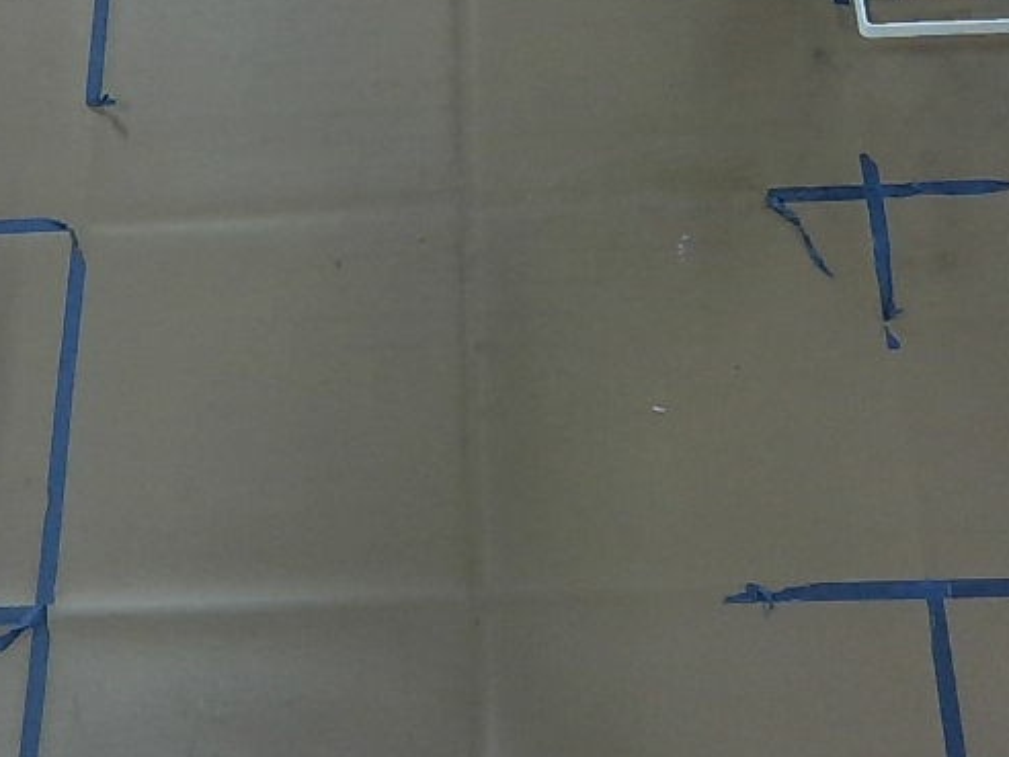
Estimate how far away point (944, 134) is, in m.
0.889
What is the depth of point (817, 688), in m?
0.760
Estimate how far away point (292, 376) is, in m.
0.844
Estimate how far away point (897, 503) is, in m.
0.795
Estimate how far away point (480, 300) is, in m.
0.861
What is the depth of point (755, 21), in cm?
93.6
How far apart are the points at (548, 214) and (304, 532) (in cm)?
24.2
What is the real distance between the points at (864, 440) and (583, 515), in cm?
16.6
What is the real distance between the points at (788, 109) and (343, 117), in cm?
28.1
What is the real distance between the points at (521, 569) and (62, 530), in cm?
26.1
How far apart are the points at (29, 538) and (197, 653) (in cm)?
11.9
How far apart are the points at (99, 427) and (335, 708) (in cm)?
21.3
